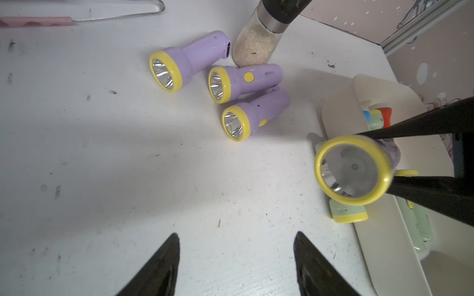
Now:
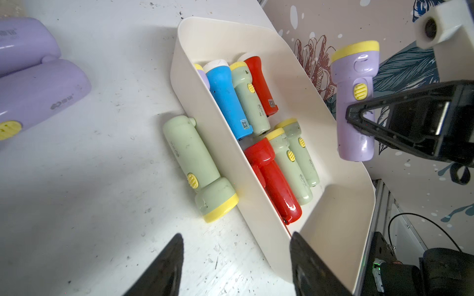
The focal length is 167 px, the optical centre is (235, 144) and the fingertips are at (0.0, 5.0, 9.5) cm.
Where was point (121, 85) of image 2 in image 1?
[293, 107]
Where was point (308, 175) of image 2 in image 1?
[423, 229]
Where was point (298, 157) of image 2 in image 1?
[416, 207]
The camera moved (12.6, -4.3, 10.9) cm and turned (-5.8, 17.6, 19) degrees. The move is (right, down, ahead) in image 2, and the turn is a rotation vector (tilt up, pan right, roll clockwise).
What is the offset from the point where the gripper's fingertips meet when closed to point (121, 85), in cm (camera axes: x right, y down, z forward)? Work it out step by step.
Match in image 1: (293, 107)
Lens distortion: small
Without the rotation = (293, 107) rotated by (5.8, -17.6, -19) degrees = (224, 83)
Disparity in x = 224 − 121 = 103 px
Pixels from centre = 224 − 235 = -11 px
Depth = (focal length × move right − pixels from centre × move ahead) ÷ disparity = (167 × 12.6 − (-11) × 10.9) ÷ 103 = (2104.2 − (-119.9)) ÷ 103 = 2224.1 ÷ 103 = 21.6 cm
Right of the camera ≈ -14.9 cm
Down from the camera ≈ -7.2 cm
Offset = (right, down, depth) − fingertips = (-14.9, -7.2, 21.6) − (0.0, 5.0, 9.5) = (-14.9, -12.2, 12.1) cm
Is that point where the fingertips would close? no
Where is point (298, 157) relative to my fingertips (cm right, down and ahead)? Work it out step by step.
Match in image 1: (416, 207)
Lens distortion: small
Without the rotation = (416, 207) rotated by (5.8, -17.6, -19) degrees = (334, 137)
Disparity in x = 334 − 298 = 36 px
Pixels from centre = 334 − 235 = 99 px
Depth = (focal length × move right − pixels from centre × move ahead) ÷ disparity = (167 × 12.6 − 99 × 10.9) ÷ 36 = (2104.2 − 1079.1) ÷ 36 = 1025.1 ÷ 36 = 28.5 cm
Right of the camera ≈ 10.7 cm
Down from the camera ≈ 2.0 cm
Offset = (right, down, depth) − fingertips = (10.7, 2.0, 28.5) − (0.0, 5.0, 9.5) = (10.7, -3.0, 19.0) cm
Is that point where the fingertips would close? no
